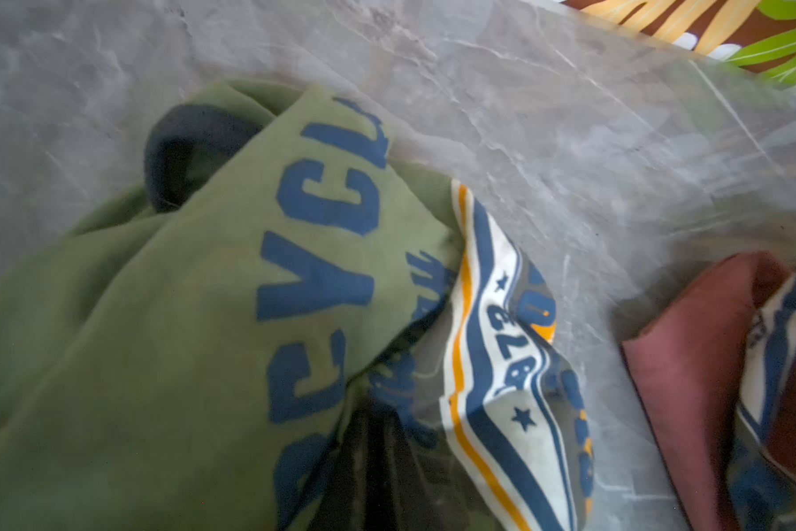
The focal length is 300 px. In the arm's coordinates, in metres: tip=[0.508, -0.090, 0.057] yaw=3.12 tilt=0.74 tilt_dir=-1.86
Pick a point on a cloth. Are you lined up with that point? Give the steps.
Cloth: pixel (690, 362)
Going straight down, the gripper lands at: (349, 407)
Gap right in the image: about 0.178 m
Gap up in the image: about 0.017 m
Image right, in the arm's axes = (cos(yaw), sin(yaw)) = (cos(3.12), sin(3.12)) = (-1.000, 0.022)
Image up, in the arm's axes = (-sin(yaw), cos(yaw)) = (-0.022, -1.000)
Move = gap right * image right + gap up * image up = 0.178 * (-1.000, 0.022) + 0.017 * (-0.022, -1.000) = (-0.178, -0.013) m
New position = tip + move = (0.508, -0.090) + (-0.178, -0.013) = (0.330, -0.103) m
Length of the move = sqrt((-0.178)^2 + (-0.013)^2) = 0.178 m
Lined up (within 0.02 m)? 0.178 >= 0.02, so no
